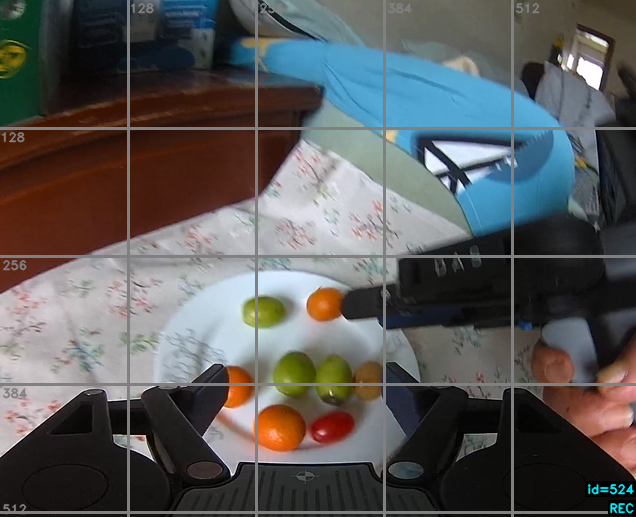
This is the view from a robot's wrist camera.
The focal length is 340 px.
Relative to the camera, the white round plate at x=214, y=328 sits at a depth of 273 mm.
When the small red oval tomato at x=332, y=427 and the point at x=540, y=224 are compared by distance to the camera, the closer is the point at x=540, y=224.
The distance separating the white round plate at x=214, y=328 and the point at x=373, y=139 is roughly 259 mm.
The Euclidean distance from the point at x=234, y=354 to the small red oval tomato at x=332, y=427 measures 99 mm.
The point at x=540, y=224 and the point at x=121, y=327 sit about 301 mm from each other.
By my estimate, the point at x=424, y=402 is 104 mm from the camera.
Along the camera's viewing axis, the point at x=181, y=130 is 308 mm out.
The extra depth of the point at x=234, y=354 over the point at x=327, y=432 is 52 mm.
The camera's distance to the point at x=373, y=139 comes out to 365 mm.
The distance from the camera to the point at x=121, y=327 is 259 mm.
